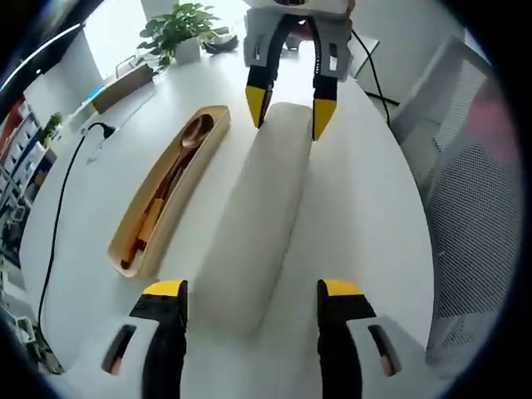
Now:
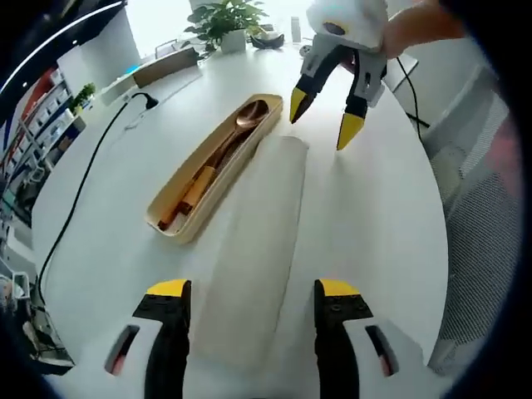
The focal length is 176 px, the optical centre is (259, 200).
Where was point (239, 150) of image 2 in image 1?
[184, 173]
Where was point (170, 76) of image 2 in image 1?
[129, 96]
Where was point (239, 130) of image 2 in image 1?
[185, 152]
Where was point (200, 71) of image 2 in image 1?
[156, 87]
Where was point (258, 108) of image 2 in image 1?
[203, 124]
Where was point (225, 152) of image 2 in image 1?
[172, 178]
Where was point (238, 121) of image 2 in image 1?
[183, 142]
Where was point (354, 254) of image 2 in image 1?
[317, 271]
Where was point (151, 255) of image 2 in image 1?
[123, 293]
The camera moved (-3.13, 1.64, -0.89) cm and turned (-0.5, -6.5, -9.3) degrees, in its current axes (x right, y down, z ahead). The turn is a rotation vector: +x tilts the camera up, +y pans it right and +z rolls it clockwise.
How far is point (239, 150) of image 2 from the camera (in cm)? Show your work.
In image 1: (184, 173)
Lens distortion: too large to triangulate
Estimated depth ≈ 17.4 cm
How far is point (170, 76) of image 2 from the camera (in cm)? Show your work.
In image 1: (129, 96)
Lens distortion: too large to triangulate
Estimated depth ≈ 55.3 cm
